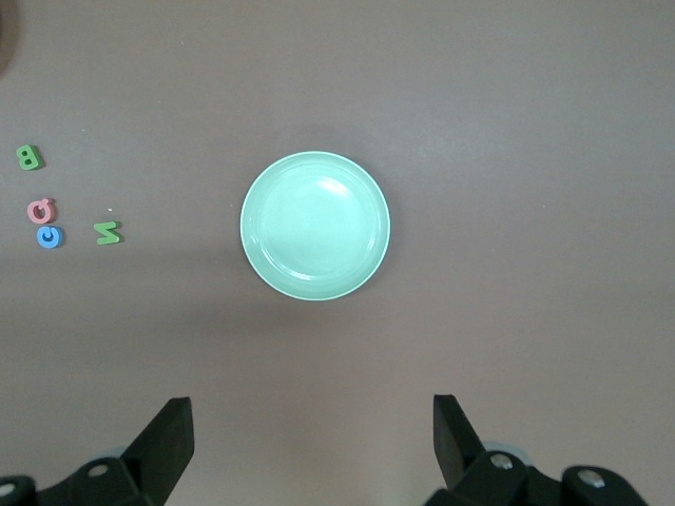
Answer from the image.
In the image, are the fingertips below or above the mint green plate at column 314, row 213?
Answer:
The fingertips appear below the mint green plate at column 314, row 213 in the image.
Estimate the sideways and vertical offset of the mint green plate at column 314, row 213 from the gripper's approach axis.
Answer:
Move 0.020 m to the left and 0.070 m up.
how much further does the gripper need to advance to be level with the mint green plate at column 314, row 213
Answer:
It's 0.404 m.
